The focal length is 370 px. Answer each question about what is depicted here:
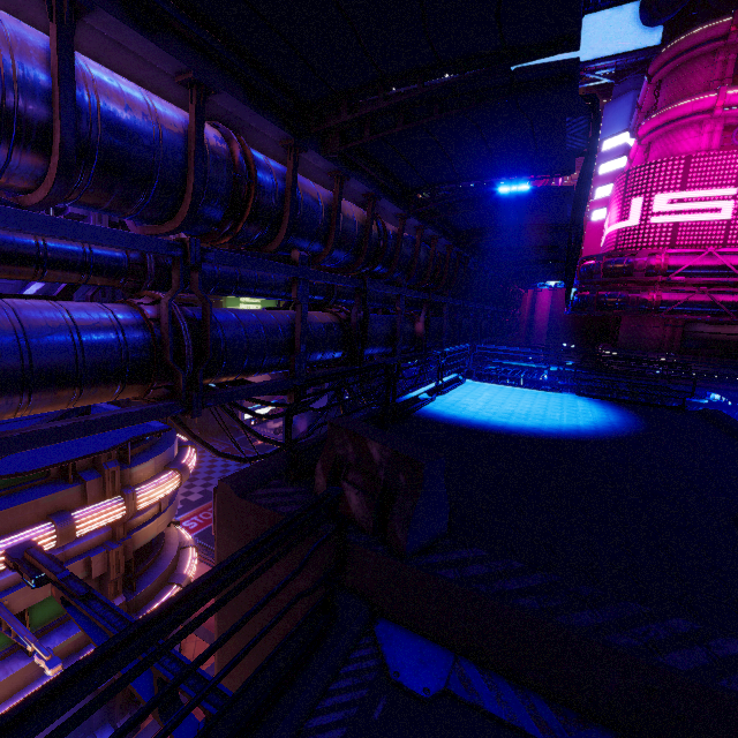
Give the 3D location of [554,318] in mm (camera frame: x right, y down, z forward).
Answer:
(22476, -6092, 44812)

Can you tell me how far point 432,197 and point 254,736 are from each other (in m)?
10.4

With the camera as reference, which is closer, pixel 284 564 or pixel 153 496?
pixel 284 564

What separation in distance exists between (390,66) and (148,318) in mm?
4911

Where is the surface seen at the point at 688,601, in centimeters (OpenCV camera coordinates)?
(261, 189, 301)

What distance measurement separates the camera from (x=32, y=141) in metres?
3.74

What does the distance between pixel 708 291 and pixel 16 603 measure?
40002mm

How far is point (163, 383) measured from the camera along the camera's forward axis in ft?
17.4

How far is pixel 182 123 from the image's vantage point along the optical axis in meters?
5.04

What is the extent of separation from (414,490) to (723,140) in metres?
38.9

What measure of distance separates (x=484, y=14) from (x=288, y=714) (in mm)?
6854

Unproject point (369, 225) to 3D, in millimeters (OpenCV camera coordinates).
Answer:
(15, -3626, 9320)

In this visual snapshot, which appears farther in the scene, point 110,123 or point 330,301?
point 330,301

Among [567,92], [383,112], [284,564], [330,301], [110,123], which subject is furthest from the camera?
[330,301]

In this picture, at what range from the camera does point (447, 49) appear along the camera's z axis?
4824mm

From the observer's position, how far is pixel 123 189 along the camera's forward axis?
466 cm

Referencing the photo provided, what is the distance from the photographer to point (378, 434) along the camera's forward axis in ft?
12.9

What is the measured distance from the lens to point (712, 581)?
128 inches

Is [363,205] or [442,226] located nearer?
[363,205]

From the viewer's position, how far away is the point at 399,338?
464 inches

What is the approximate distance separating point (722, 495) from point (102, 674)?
6851mm

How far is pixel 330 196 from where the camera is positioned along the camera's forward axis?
826 cm

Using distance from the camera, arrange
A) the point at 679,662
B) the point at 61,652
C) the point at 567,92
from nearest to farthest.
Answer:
the point at 679,662, the point at 567,92, the point at 61,652
